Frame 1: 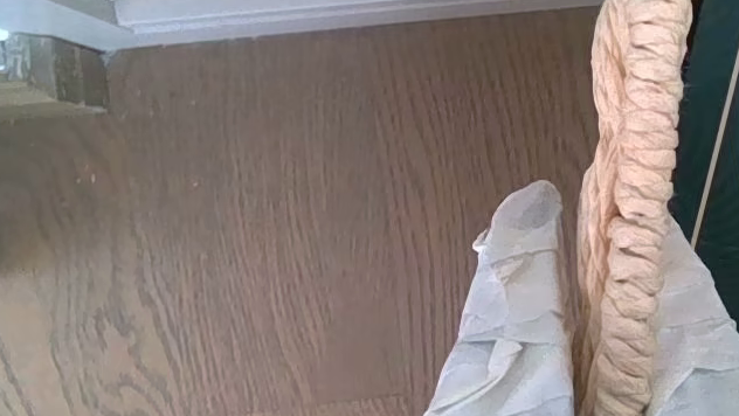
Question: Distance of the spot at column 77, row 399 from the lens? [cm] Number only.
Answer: 50.7

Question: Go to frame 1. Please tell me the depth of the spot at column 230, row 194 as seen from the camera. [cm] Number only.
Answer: 48.8

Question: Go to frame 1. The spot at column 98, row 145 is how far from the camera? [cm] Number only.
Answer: 48.9

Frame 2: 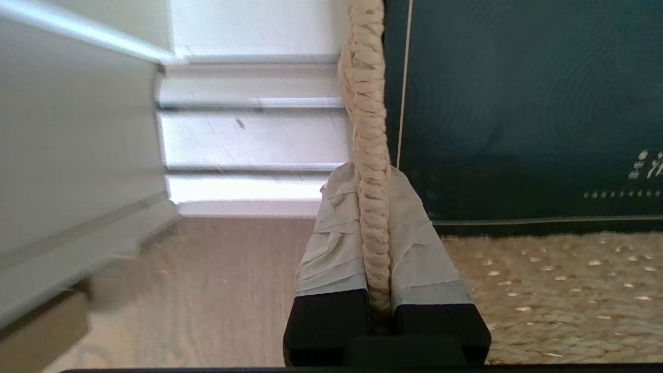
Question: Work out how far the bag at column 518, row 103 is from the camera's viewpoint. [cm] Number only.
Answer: 17.7

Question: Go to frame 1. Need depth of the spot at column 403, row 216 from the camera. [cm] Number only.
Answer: 48.4

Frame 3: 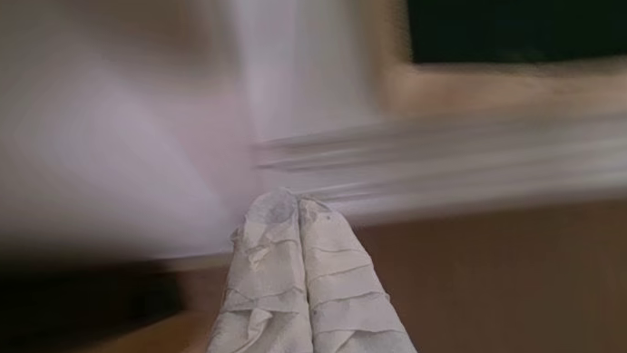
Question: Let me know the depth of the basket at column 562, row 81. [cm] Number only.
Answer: 66.7

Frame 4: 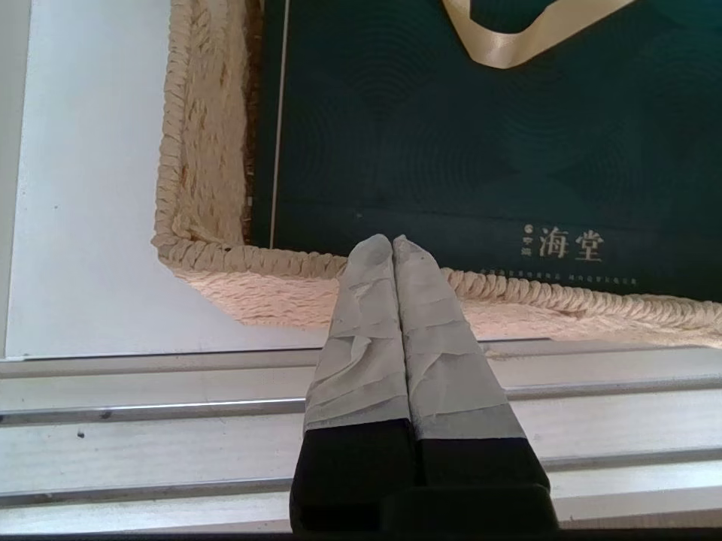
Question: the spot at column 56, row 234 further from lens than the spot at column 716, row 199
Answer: No.

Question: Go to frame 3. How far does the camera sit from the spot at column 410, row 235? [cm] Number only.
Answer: 82.1

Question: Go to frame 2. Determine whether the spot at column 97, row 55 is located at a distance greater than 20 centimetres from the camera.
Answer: No.

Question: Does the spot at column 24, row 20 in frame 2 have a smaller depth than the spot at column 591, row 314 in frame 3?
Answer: Yes.

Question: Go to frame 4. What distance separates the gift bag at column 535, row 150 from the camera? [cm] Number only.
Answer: 26.1

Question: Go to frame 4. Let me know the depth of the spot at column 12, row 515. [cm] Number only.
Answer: 21.9

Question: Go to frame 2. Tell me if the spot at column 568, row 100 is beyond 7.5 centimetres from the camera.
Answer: Yes.

